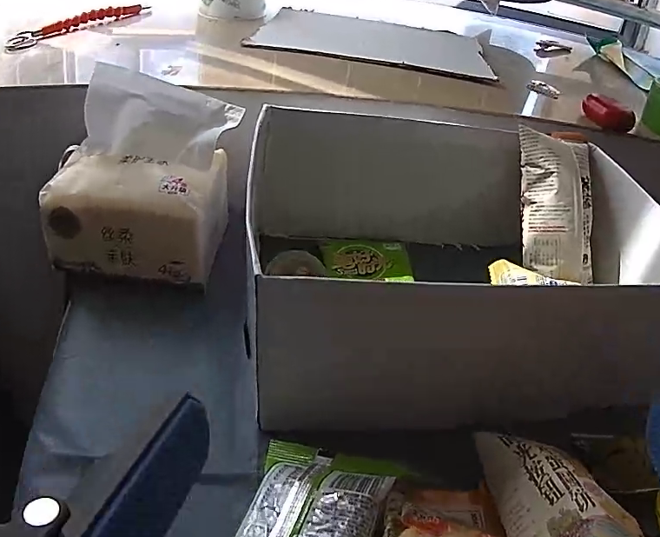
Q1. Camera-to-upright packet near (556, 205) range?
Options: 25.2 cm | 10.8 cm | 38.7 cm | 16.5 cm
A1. 38.7 cm

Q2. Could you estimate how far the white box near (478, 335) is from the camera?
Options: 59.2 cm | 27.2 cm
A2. 27.2 cm

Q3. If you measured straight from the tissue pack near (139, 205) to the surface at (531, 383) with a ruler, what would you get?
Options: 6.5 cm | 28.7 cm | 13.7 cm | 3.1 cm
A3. 28.7 cm

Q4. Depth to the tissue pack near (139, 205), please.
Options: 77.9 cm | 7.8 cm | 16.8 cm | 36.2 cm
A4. 36.2 cm

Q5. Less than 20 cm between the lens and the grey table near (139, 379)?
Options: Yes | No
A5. No

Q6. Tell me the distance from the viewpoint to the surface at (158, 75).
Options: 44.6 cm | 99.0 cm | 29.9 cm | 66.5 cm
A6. 44.6 cm

